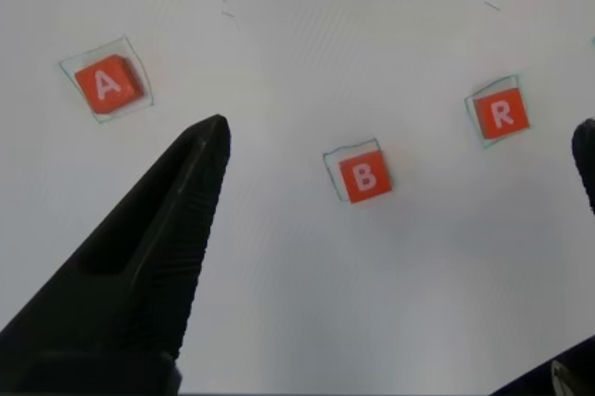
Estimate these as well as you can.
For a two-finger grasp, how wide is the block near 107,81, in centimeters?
approximately 3.3 centimetres
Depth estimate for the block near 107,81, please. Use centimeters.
approximately 29.8 centimetres
